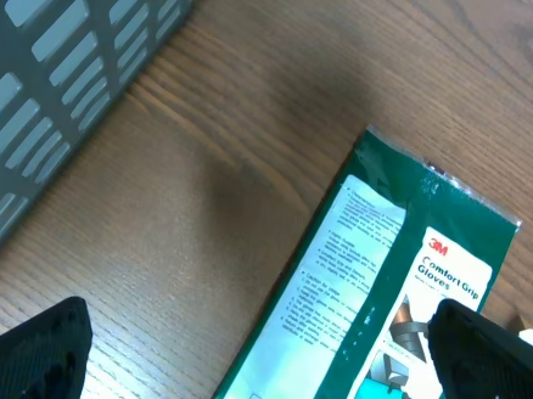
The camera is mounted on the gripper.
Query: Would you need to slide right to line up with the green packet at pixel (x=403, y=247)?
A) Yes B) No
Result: A) Yes
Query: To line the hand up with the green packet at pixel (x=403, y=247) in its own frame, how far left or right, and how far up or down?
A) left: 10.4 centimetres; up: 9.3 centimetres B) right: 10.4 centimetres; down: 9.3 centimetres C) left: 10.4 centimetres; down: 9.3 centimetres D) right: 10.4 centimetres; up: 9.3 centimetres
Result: B) right: 10.4 centimetres; down: 9.3 centimetres
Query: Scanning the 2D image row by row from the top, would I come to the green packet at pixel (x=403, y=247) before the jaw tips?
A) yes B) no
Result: A) yes
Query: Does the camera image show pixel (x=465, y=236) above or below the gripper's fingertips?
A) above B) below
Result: A) above
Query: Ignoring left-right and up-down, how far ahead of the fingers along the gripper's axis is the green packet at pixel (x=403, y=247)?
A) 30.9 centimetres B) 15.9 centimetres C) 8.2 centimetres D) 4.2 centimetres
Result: B) 15.9 centimetres
